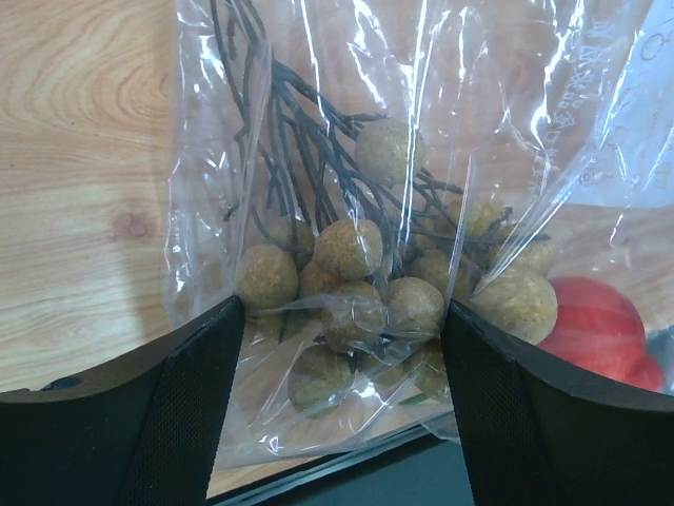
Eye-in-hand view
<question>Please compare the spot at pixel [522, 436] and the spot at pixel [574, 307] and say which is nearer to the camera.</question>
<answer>The spot at pixel [522, 436]</answer>
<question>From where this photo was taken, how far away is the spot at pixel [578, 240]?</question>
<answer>22.3cm</answer>
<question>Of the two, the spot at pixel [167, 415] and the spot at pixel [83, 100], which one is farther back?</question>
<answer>The spot at pixel [83, 100]</answer>
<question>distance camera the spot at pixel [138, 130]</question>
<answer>15.6cm</answer>
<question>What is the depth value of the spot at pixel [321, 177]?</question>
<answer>16.5cm</answer>
